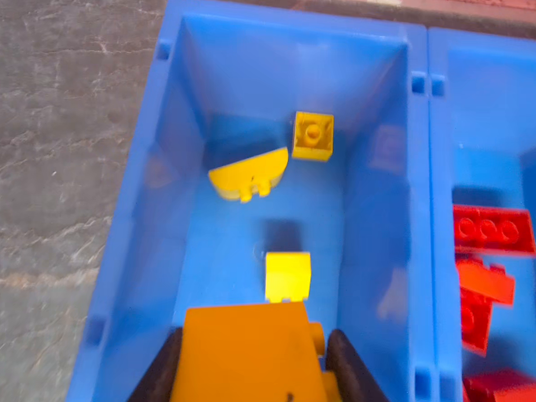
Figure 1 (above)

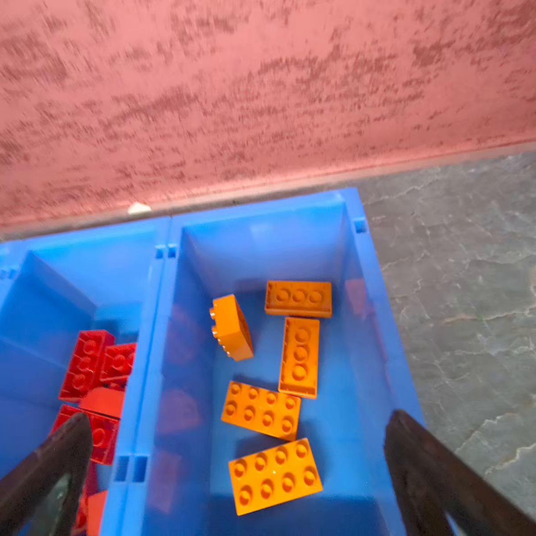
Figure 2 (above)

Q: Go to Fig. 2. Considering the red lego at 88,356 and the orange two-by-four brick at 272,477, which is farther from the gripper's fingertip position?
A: red lego
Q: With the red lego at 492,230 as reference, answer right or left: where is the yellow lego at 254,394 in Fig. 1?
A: left
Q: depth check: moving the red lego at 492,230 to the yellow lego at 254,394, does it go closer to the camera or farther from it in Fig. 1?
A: closer
